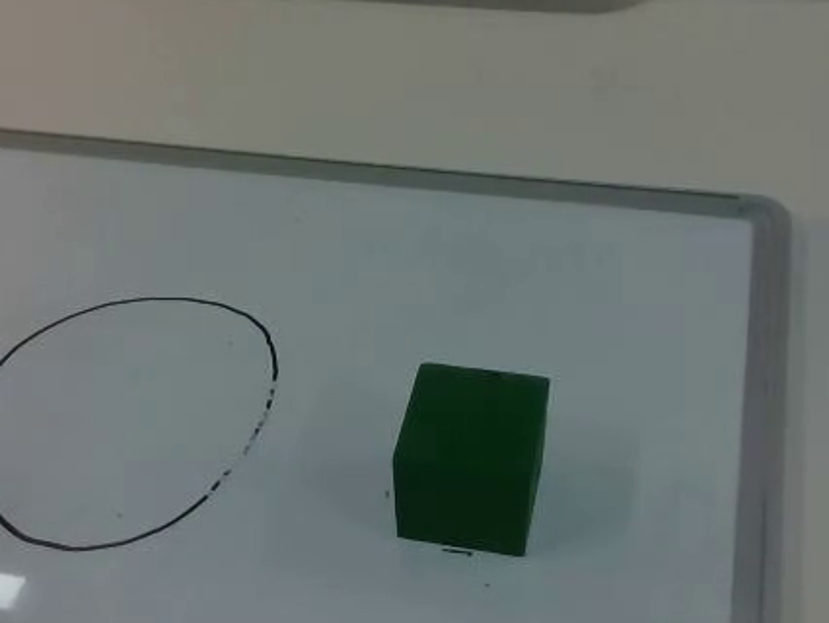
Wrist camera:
<question>How wide is the green cube from the gripper's point of view, in millimeters? Leave out the unit.</question>
<answer>53</answer>
<question>Which is closest to the camera between the circle and the green cube?</question>
<answer>green cube</answer>
